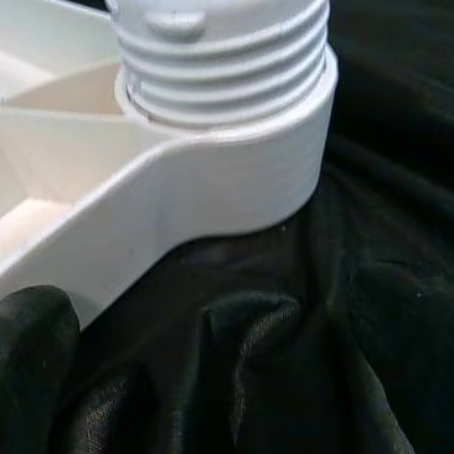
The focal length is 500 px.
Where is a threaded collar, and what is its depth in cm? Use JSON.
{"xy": [222, 50], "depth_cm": 9.3}
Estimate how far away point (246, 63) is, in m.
0.097
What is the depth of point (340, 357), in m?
0.105
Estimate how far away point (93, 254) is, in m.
0.106
